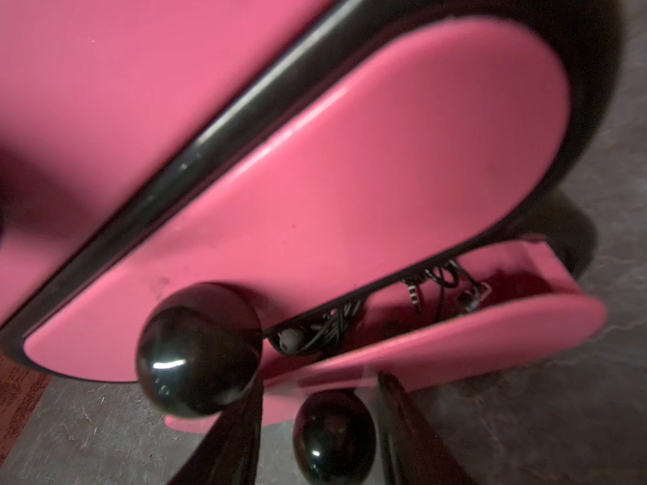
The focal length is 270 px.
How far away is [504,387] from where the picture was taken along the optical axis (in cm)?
10.7

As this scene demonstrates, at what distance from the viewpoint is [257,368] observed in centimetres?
7.3

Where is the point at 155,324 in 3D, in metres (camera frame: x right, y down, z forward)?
(-0.040, 0.018, 0.063)

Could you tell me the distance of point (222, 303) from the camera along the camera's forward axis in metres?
0.068

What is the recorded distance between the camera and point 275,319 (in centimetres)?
8.7

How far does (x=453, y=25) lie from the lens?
38 millimetres

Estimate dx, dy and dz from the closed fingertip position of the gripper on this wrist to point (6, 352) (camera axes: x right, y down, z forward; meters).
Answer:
(-0.114, -0.011, 0.001)

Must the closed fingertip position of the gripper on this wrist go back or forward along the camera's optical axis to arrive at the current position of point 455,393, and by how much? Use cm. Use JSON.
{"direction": "forward", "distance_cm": 1.9}

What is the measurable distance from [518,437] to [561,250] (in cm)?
6.4

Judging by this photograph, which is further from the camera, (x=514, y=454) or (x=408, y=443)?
(x=514, y=454)

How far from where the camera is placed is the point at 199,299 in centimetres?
6.6

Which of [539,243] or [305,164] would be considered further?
[539,243]

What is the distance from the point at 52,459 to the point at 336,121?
1.504 feet

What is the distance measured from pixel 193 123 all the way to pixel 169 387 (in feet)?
0.176

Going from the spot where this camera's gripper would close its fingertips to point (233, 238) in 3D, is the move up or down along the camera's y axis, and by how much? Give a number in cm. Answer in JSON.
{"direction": "up", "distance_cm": 5.0}

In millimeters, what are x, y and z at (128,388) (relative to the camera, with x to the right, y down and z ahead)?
(-198, 138, 272)

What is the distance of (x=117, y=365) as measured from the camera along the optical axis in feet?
0.356

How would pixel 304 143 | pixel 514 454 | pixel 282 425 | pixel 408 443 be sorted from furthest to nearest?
pixel 282 425 → pixel 514 454 → pixel 408 443 → pixel 304 143

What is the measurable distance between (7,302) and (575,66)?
137 millimetres

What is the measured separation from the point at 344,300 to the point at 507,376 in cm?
7.6

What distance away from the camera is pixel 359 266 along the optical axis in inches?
2.82

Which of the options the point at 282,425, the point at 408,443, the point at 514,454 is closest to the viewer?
the point at 408,443

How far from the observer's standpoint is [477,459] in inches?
4.03

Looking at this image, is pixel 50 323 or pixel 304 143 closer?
pixel 304 143

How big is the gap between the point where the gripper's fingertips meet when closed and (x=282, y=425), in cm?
7.7

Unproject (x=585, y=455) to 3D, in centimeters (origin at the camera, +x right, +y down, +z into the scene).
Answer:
(8.1, 6.2, 8.9)
